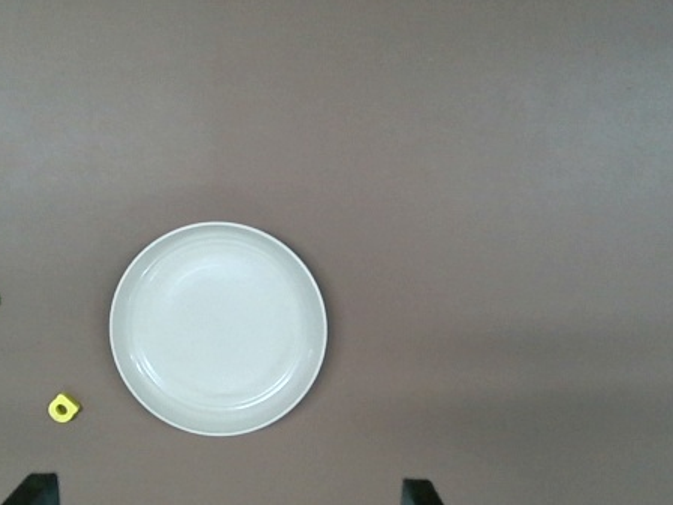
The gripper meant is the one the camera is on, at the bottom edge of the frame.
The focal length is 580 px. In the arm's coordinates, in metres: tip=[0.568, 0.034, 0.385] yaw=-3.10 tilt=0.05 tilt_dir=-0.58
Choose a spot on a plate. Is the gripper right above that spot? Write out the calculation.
Plate: at (218, 317)
Where the gripper would land: (275, 306)
Error right in the picture ≈ -0.053 m
Error up in the picture ≈ -0.010 m
Picture right, in the arm's axes = (cos(yaw), sin(yaw)) = (cos(-3.10), sin(-3.10)) = (-0.999, -0.042)
Picture up, in the arm's axes = (-sin(yaw), cos(yaw)) = (0.042, -0.999)
Move = error right × picture right + error up × picture up = -0.053 × (-0.999, -0.042) + (-0.010) × (0.042, -0.999) = (0.053, 0.012) m
Goal = tip + move = (0.568, 0.034) + (0.053, 0.012) = (0.621, 0.046) m
Length of the move = √(0.053² + 0.012²) = 0.054 m
Lined up (within 0.02 m)? 0.054 ≥ 0.02, so no
